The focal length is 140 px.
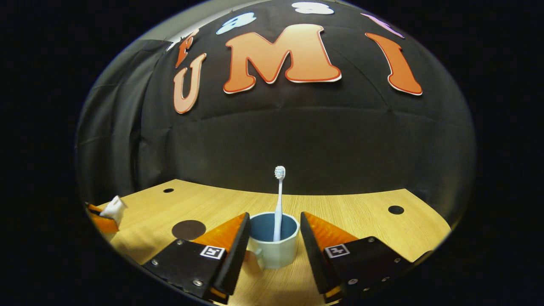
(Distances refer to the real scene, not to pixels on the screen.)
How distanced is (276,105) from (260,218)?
12.41 inches

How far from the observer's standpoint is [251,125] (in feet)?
1.30

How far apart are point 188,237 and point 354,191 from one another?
489mm

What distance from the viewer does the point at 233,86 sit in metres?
0.37

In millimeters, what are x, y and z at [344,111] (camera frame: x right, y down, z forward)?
(185, -133, 300)

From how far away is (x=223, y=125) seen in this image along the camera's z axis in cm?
42.6

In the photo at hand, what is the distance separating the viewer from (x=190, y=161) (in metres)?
0.54

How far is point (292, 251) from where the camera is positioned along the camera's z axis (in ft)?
0.46

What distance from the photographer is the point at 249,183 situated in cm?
47.3

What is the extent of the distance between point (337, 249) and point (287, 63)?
1.410ft

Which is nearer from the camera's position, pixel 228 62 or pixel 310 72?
pixel 310 72

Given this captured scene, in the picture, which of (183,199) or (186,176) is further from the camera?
(186,176)

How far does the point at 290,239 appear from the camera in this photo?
0.423 feet

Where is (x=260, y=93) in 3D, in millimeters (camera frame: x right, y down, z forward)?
(-37, -206, 351)

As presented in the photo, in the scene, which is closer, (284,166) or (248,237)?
(248,237)

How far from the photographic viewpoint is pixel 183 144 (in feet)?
1.72

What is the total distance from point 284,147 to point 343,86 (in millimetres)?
260
